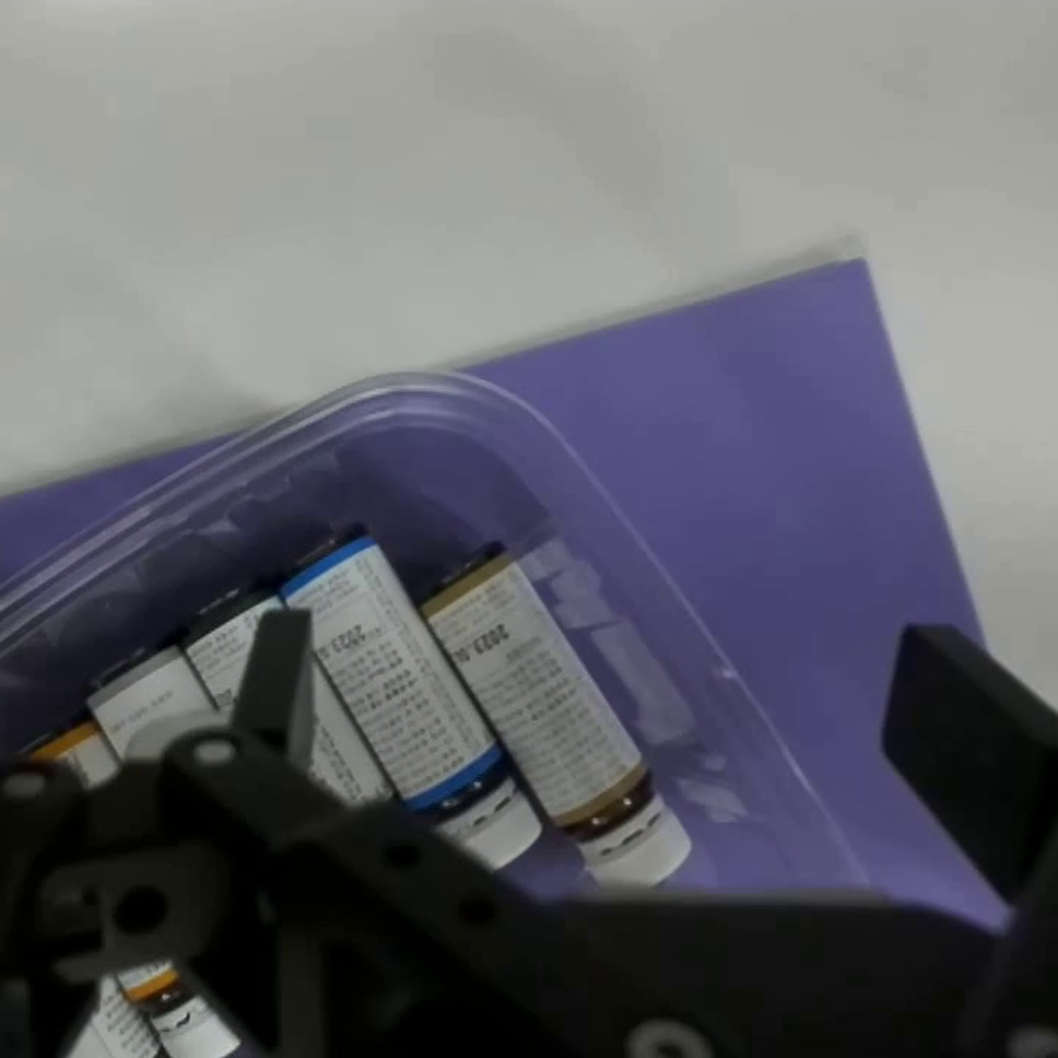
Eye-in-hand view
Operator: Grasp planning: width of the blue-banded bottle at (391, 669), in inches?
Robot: Around 0.9 inches across.
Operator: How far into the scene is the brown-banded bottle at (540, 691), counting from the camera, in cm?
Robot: The depth is 22.6 centimetres.
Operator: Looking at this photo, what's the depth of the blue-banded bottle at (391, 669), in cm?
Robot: That's 22.5 centimetres.
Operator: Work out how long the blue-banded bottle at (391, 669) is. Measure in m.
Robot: around 0.075 metres
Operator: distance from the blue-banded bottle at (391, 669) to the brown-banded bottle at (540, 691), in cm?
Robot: It's about 3.1 centimetres.
